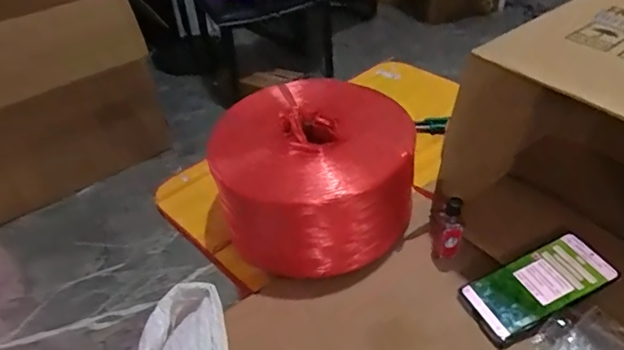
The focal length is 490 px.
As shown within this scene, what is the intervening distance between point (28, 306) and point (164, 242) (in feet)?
1.415

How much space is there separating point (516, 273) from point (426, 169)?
0.253 meters

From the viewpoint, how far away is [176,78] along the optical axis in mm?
2002

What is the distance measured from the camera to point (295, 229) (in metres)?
0.534

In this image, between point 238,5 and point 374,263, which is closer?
point 374,263

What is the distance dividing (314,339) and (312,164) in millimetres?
192

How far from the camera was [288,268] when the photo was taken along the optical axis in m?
0.577

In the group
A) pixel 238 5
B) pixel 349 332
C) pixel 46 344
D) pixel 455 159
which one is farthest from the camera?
pixel 238 5

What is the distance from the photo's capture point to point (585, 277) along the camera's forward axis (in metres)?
0.541

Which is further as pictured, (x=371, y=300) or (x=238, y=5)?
(x=238, y=5)

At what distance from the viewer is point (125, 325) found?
1.322 metres

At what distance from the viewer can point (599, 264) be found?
54.6 cm

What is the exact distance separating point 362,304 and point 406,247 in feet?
0.355

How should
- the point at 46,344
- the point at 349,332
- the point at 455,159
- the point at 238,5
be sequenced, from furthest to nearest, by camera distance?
the point at 238,5 → the point at 46,344 → the point at 455,159 → the point at 349,332

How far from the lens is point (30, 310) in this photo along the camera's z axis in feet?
4.677

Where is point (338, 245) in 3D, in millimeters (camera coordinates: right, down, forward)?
(31, 82, 561)

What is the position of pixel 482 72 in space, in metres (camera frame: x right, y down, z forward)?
(0.179, -0.107, 0.509)

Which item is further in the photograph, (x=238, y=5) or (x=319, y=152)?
(x=238, y=5)

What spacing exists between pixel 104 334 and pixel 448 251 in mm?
1095

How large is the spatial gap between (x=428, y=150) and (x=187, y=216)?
393 mm

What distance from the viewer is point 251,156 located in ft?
2.189

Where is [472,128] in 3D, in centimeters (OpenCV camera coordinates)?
(18.6, -5.4, 56.2)

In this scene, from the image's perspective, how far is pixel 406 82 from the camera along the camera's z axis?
1002mm
